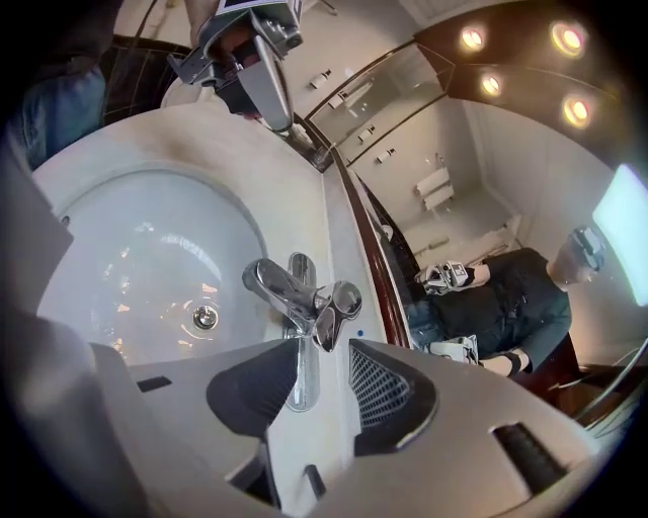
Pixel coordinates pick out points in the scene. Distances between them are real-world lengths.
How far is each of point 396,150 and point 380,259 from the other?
138.1 centimetres

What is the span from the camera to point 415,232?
1744mm

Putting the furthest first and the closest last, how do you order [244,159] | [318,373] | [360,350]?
[244,159] → [318,373] → [360,350]

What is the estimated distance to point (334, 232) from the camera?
1.461ft

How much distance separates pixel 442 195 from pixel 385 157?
0.801 m

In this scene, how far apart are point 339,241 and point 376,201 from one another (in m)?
1.367

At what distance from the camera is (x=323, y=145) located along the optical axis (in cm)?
81.4

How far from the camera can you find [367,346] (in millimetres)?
92

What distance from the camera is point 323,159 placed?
740mm

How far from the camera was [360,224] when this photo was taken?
0.377 metres

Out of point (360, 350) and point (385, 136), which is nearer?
point (360, 350)

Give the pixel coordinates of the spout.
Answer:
(265, 284)

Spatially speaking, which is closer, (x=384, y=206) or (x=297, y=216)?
(x=297, y=216)

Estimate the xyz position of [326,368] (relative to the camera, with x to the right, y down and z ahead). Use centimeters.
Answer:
(0.1, 18.1, 22.9)

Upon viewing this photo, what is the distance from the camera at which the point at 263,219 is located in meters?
0.294

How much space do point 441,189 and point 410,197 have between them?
356mm

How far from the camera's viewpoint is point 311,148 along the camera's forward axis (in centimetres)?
83.4

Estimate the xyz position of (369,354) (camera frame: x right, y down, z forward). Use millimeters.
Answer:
(26, 56, 83)
